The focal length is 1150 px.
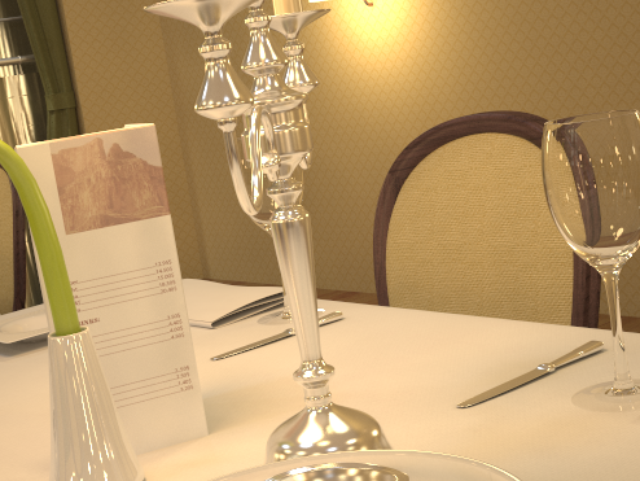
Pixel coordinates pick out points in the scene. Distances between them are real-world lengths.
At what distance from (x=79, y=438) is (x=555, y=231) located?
0.86m

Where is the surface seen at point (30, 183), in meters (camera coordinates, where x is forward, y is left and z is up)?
(0.86, 0.22, 0.04)

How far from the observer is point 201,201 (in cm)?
628

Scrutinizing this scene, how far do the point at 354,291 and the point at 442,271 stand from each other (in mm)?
3677

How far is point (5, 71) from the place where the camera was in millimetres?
5931

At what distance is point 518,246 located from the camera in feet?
5.26

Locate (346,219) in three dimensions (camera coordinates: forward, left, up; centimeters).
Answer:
(533, -12, 10)

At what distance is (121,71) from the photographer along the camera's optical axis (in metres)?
6.08

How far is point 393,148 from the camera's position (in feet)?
16.3

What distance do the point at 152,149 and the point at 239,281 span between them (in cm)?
518

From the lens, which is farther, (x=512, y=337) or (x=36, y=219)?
(x=512, y=337)

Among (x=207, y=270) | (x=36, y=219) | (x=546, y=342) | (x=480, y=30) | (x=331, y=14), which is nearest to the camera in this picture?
(x=36, y=219)

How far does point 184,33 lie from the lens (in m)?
6.05

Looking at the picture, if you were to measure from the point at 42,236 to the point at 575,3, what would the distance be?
3.48 m

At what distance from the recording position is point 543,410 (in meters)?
0.93

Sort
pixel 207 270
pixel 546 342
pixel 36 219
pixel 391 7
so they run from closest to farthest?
pixel 36 219 < pixel 546 342 < pixel 391 7 < pixel 207 270

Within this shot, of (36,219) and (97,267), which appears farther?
(97,267)

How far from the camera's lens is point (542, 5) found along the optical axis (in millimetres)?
4177

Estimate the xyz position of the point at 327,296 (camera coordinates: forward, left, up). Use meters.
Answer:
(5.38, -0.03, -0.26)

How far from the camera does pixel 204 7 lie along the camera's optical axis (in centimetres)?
60

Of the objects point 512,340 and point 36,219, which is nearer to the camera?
point 36,219

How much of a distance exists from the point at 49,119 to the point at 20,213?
307 centimetres

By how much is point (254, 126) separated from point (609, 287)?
359 millimetres
